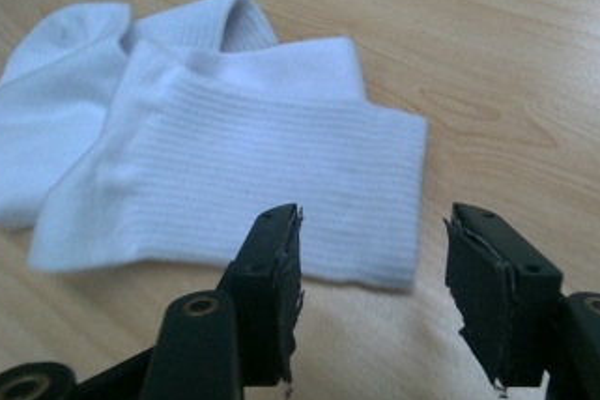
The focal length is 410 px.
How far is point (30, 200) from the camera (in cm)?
15.9
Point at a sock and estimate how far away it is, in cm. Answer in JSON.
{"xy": [212, 152], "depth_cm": 16.5}
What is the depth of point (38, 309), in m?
0.157
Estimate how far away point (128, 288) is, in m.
0.157
